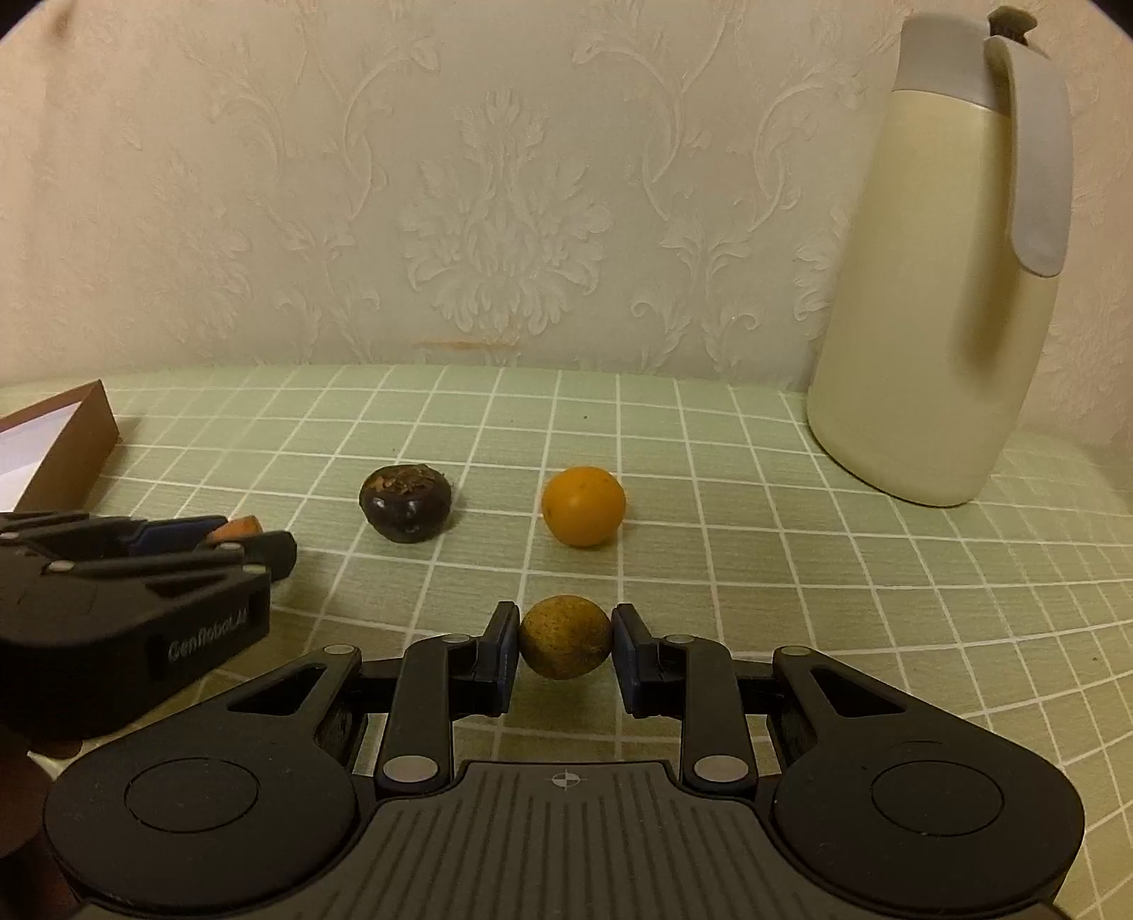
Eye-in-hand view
Input: Moving from the dark fruit seen at 407,502 to the orange fruit seen at 584,499, does the horizontal pixel coordinate increase?
Output: yes
Input: Pulled directly away from the camera, would the orange fruit seen at 584,499 lead the way ahead of the tan round fruit seen at 564,634?
Output: yes
Input: In a re-render with exponential distance fog, which would show weaker contrast, the orange fruit seen at 584,499 or the tan round fruit seen at 564,634?
Output: the orange fruit
Input: A guess about which side of the dark fruit seen at 407,502 the orange fruit seen at 584,499 is on turned out correct. Which side was guessed, right or left?
Output: right
